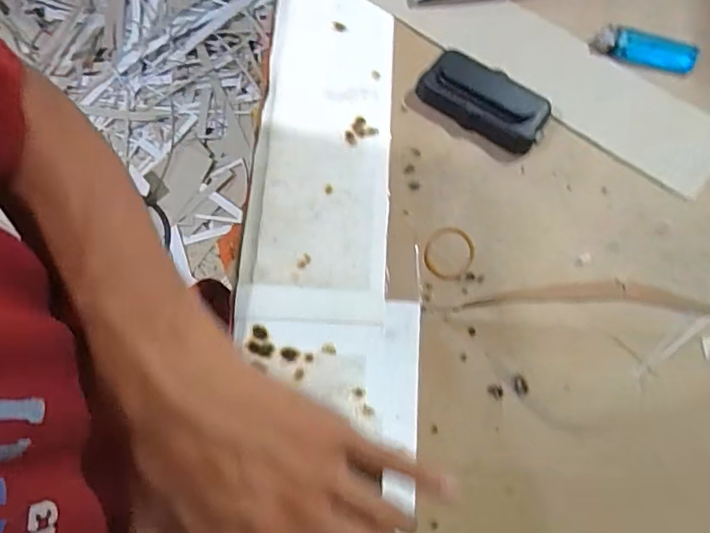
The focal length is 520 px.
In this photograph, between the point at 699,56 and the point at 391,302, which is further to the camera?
the point at 699,56

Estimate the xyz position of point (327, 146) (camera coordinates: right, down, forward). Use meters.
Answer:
(-0.023, -0.100, 0.437)

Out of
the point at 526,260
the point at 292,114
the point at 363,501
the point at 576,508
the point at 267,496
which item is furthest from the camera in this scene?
the point at 292,114

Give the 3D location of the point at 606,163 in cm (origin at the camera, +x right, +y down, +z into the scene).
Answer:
(20.7, -8.5, 44.1)

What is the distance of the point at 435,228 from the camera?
1.361ft

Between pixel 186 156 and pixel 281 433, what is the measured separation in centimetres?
111.7

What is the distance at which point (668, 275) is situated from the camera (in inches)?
15.79

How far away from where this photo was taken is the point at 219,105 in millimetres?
1272

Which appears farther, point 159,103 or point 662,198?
point 159,103

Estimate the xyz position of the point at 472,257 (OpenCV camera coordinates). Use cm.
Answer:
(9.0, -0.7, 40.7)

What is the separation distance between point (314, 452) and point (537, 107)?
12.71 inches

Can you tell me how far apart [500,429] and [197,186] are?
102.1cm

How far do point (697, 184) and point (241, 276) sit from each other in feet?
1.21

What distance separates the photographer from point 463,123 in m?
0.44

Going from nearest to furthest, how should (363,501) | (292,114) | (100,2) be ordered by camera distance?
1. (363,501)
2. (292,114)
3. (100,2)

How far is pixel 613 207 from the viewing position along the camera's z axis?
425 millimetres

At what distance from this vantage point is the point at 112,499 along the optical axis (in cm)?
26.3

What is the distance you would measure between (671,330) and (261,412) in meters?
0.31

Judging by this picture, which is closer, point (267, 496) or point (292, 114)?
point (267, 496)

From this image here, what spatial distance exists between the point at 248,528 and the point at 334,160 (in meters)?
0.29

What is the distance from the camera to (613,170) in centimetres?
43.9

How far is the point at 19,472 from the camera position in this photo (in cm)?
20.1

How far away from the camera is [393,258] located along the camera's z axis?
1.337 feet
